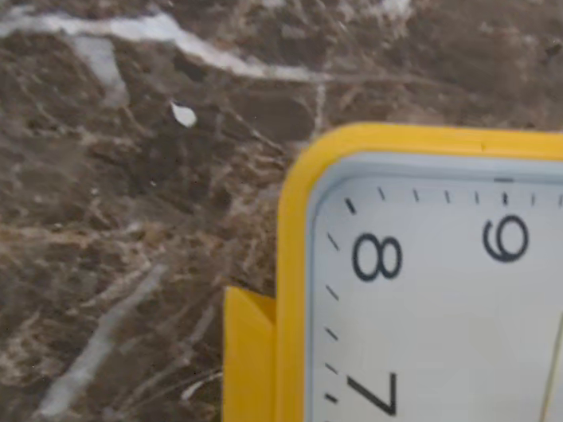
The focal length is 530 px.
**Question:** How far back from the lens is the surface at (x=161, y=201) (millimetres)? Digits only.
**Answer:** 146

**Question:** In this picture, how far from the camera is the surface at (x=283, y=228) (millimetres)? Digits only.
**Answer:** 106

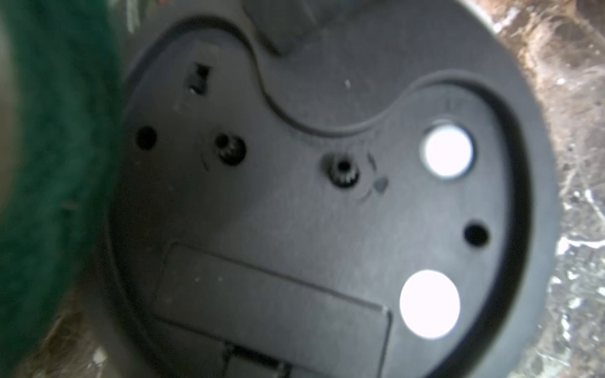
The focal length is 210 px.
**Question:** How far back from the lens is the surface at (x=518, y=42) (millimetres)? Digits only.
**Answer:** 110

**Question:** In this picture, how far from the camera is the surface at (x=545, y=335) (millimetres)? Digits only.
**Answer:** 94

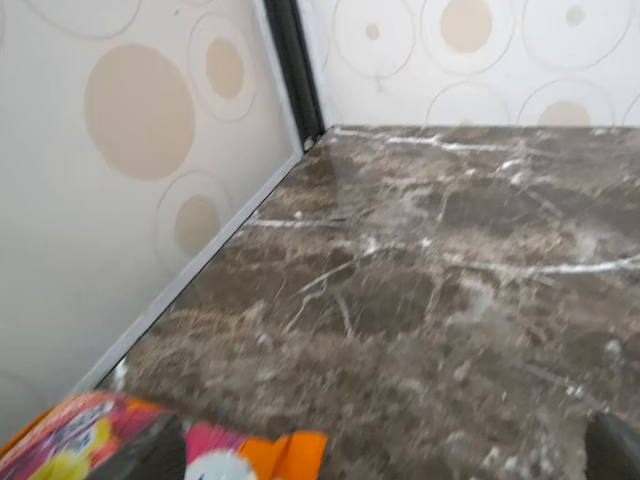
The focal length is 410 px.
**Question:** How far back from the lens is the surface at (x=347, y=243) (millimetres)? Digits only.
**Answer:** 327

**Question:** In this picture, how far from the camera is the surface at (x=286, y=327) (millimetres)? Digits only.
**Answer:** 278

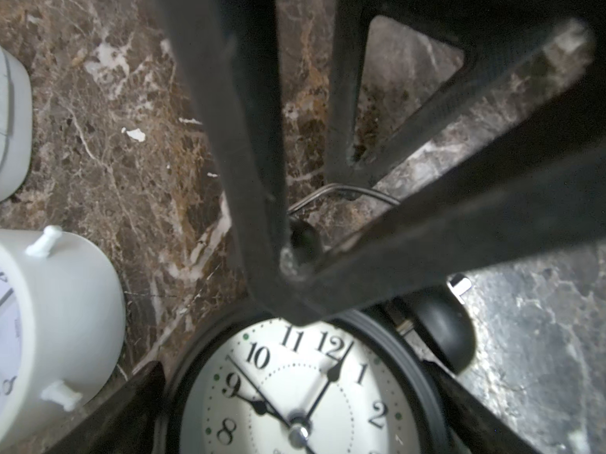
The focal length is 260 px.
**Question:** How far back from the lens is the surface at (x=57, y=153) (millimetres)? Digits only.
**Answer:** 139

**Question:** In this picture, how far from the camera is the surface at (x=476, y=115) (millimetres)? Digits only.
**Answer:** 120

